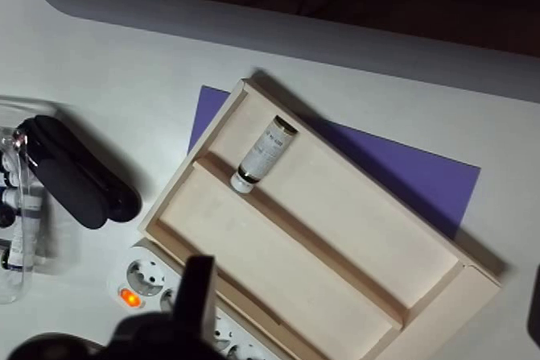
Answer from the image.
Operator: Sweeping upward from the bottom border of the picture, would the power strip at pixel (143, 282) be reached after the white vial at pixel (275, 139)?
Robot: no
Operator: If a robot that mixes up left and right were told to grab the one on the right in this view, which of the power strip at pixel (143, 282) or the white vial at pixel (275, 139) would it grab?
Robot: the power strip
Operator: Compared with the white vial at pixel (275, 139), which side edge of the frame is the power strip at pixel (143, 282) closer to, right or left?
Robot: left
